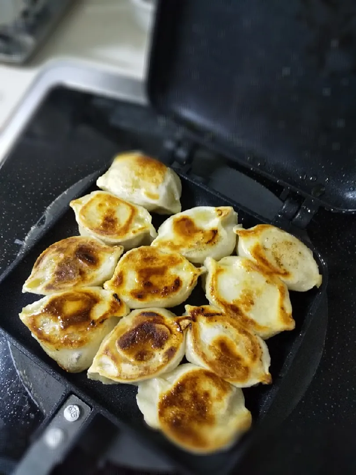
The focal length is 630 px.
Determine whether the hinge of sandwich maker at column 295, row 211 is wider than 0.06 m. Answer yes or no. No
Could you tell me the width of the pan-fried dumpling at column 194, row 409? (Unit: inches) 1.8 in
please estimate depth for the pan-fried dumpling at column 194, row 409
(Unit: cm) 34.7 cm
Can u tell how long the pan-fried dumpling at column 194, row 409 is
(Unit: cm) 6.5 cm
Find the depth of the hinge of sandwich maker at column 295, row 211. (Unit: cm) 42.5 cm
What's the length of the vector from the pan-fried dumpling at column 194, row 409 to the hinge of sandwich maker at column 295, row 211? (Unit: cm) 15.4 cm
